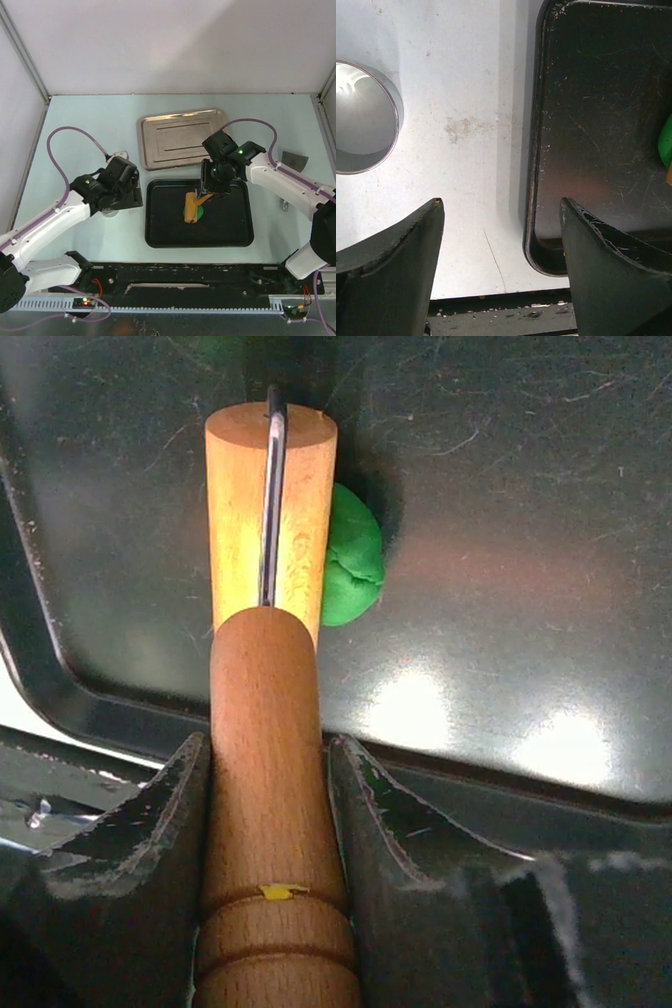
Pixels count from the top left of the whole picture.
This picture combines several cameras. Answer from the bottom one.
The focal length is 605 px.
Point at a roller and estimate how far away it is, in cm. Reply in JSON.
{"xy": [269, 504], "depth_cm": 16.1}
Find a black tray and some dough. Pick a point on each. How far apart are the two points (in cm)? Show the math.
Black tray: at (590, 615), depth ≈ 21.1 cm
Dough: at (351, 560), depth ≈ 20.7 cm
Difference across the image ≈ 8.6 cm
Depth difference = 21.1 − 20.7 = 0.4 cm
Distance = √(difference across the image² + depth difference²) = √(8.6² + 0.4²) = 8.6 cm
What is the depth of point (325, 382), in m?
0.19
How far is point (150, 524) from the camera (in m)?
0.25
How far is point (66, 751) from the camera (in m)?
0.39
